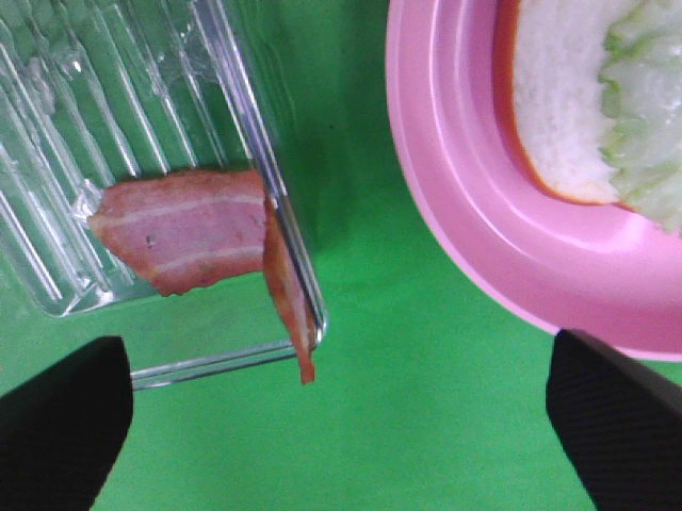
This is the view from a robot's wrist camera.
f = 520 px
fingertips—the plate at (595, 270) distance? Round it.
12 centimeters
